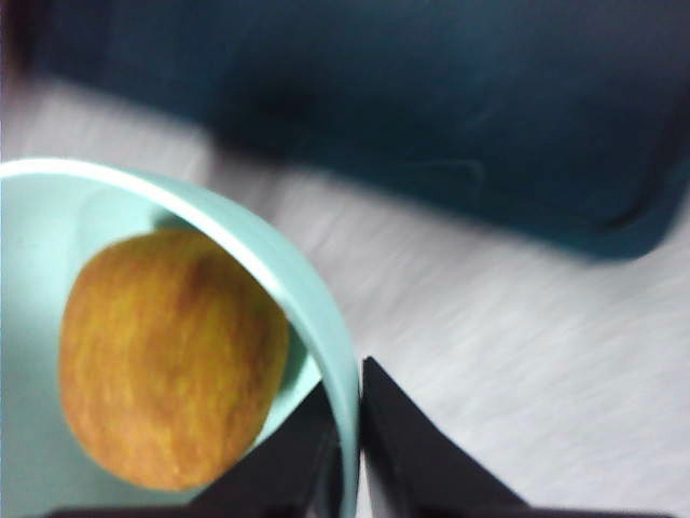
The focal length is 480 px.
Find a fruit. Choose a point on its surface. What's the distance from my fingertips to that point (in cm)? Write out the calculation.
Where the fingertips would meet: pixel (357, 374), depth ≈ 12.3 cm
Fruit: pixel (174, 339), depth ≈ 10.4 cm
Ahead = object depth - fingertip depth = 10.4 - 12.3 = -1.9 cm
Right of the fingertips ≈ -3.9 cm
Down from the fingertips ≈ -1.2 cm
Total distance = √(ahead² + right² + down²) = √((-1.9)² + (-3.9)² + (-1.2)²) = 4.5 cm
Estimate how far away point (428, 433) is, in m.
0.09
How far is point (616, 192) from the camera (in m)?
0.17
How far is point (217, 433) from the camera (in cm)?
10.6
